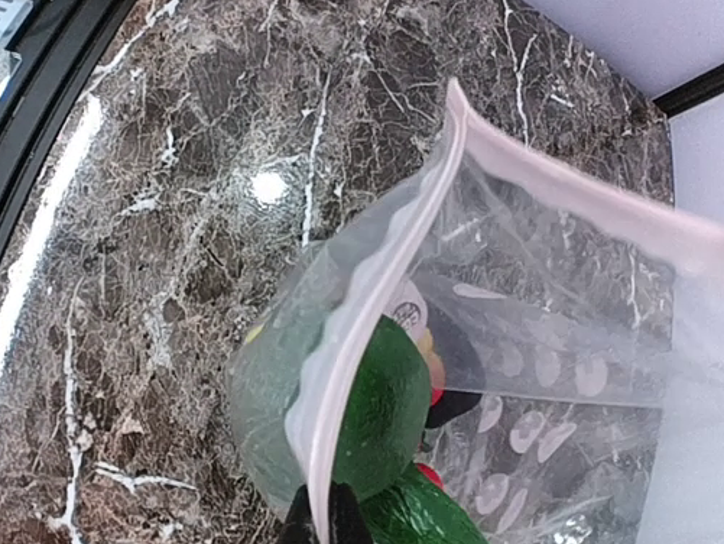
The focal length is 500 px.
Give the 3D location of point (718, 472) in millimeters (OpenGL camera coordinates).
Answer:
(434, -242, -460)

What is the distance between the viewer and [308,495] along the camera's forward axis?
84 millimetres

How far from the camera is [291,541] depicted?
71 millimetres

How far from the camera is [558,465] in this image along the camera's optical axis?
0.45 m

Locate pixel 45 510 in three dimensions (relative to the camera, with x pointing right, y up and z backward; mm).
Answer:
(-210, -164, -260)

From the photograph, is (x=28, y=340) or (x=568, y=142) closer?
(x=28, y=340)

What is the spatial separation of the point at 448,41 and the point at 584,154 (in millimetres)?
211

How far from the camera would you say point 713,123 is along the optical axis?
611 mm

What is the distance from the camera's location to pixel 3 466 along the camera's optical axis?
9.95 inches

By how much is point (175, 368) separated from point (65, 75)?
0.24m

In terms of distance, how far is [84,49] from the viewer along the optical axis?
317 millimetres

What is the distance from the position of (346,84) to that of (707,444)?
586mm

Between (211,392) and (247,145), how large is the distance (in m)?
0.19

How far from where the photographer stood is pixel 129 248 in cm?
31.5

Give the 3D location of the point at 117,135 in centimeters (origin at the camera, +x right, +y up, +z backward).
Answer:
(-17.8, 10.0, -32.2)

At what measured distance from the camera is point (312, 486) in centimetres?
8.5

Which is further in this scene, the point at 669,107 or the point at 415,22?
the point at 669,107

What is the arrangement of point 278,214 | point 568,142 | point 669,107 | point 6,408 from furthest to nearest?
point 669,107 > point 568,142 > point 278,214 > point 6,408

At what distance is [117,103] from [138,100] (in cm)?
1.6

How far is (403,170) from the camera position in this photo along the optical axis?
1.384ft

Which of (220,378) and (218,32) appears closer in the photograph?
(220,378)

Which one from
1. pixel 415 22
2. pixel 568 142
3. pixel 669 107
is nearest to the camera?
pixel 415 22

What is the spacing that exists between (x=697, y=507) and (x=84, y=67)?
2.552 ft
